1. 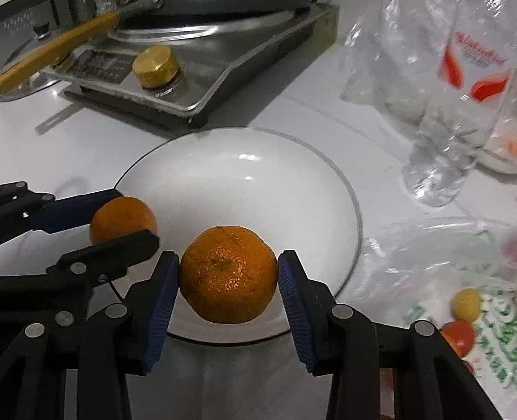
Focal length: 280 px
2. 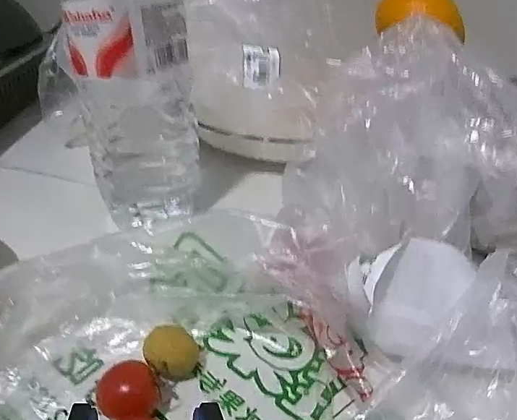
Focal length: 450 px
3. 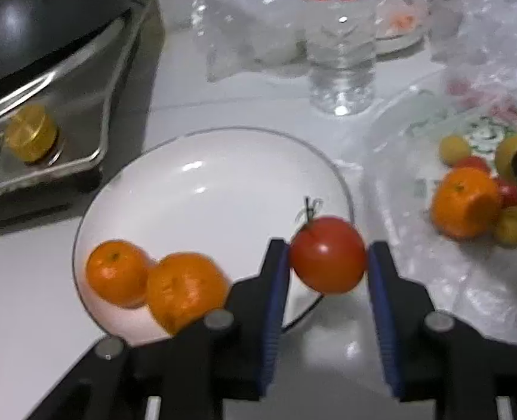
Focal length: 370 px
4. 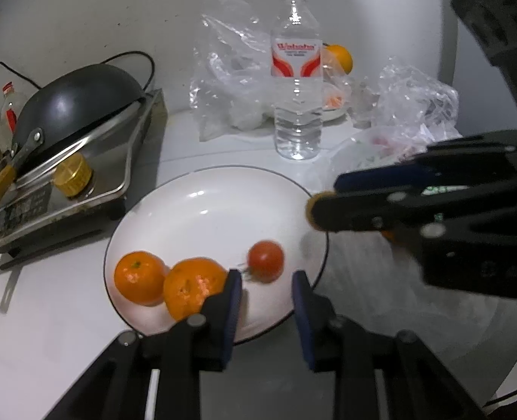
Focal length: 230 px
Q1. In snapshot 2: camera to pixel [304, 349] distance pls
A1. 21.4 cm.

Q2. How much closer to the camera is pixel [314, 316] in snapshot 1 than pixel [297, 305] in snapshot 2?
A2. 13.0 cm.

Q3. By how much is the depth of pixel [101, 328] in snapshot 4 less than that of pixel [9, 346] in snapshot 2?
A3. 3.9 cm.

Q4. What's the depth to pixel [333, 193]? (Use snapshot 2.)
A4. 22.0 cm.

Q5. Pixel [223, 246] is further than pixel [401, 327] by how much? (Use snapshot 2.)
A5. 3.5 cm.

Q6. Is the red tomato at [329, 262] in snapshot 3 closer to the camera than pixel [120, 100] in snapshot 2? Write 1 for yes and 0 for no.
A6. 1

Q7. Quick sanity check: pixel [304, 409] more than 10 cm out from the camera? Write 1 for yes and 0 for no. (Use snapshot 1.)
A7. 1

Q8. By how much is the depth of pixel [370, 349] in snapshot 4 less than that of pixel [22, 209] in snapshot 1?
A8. 5.9 cm.

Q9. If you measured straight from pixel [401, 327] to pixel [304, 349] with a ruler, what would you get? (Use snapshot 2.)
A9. 5.1 cm.

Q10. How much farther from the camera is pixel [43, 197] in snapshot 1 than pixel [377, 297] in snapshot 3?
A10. 3.2 cm.

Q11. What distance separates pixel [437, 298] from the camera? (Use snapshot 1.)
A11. 17.4 cm.

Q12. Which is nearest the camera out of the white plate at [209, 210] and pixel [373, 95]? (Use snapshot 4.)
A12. The white plate at [209, 210].

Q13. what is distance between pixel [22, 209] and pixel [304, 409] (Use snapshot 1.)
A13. 19.5 cm.

